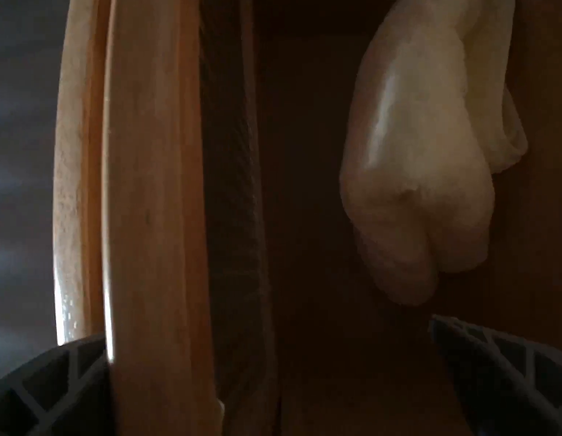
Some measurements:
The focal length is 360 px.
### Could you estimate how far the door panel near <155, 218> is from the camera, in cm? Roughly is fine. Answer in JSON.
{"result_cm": 8}

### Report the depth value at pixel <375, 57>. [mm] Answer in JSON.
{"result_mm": 158}

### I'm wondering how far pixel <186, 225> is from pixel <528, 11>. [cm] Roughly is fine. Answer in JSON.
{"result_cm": 20}

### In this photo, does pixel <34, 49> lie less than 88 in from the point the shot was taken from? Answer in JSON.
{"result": true}

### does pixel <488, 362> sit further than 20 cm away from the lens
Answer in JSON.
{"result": false}

